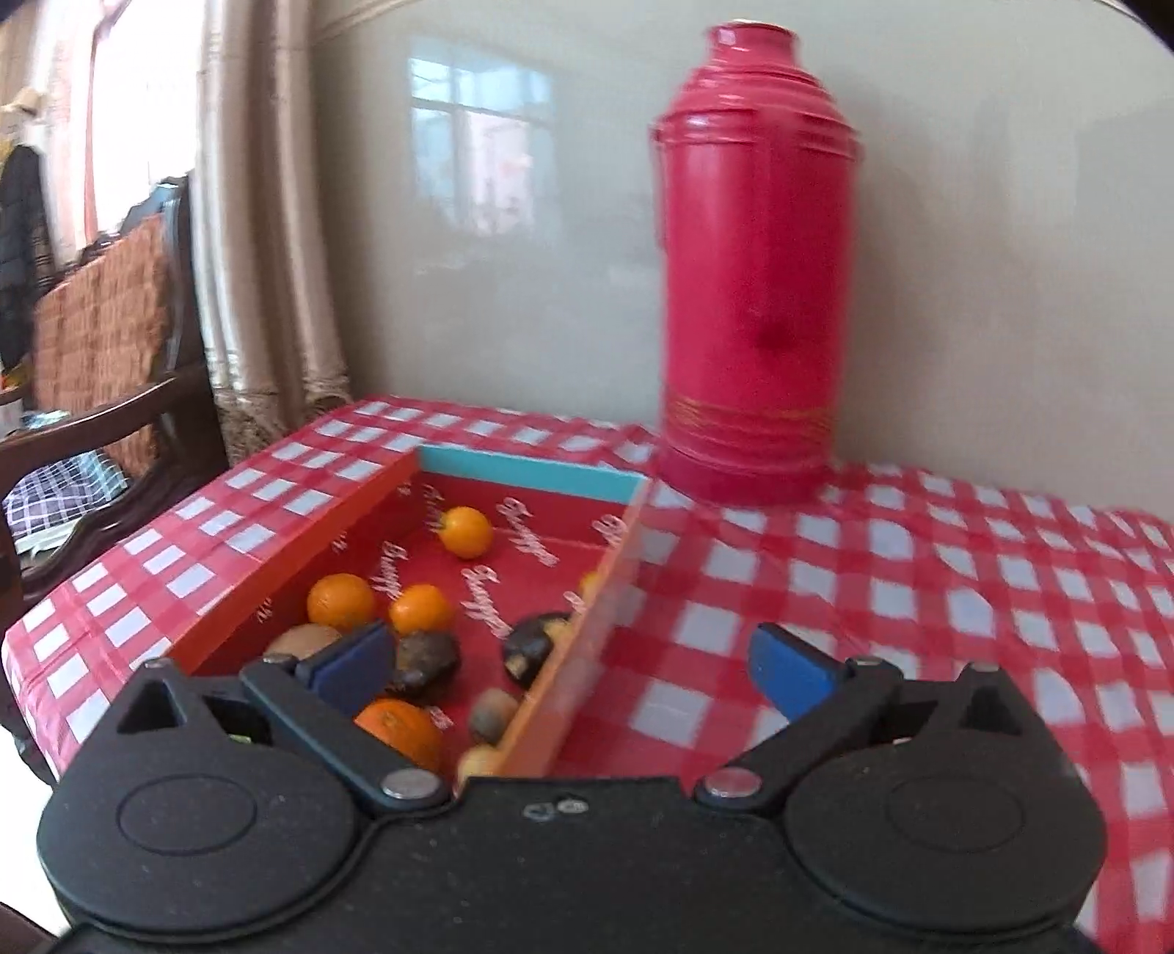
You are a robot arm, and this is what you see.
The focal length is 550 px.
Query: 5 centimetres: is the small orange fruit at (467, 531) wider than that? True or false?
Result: false
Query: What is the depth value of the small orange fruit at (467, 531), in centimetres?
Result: 33.6 centimetres
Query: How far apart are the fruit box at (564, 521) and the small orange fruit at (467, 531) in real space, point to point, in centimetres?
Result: 6.2 centimetres
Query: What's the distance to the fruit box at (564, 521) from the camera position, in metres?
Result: 0.350 metres
